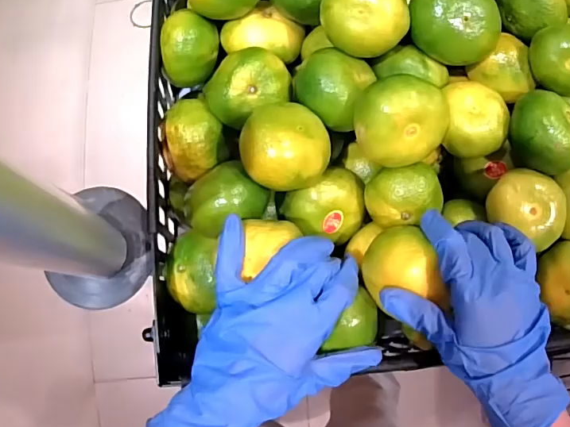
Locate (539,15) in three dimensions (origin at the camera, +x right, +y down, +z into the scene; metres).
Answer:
(0.194, -0.167, 0.327)

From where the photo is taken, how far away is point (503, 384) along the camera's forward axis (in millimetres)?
272

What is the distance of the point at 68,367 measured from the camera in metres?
1.253

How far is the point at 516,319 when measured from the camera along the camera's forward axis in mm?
276

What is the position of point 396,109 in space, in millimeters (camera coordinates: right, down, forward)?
(72, -70, 311)

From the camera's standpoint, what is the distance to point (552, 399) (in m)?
0.265

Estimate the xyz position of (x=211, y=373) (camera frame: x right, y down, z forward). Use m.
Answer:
(-0.048, 0.102, 0.301)

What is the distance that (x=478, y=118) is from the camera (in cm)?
33.4

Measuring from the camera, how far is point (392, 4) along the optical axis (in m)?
0.316

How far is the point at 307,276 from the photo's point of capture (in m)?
0.308

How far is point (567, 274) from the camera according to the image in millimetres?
348

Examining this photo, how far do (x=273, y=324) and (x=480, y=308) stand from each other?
5.09 inches

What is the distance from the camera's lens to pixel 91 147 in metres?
1.370
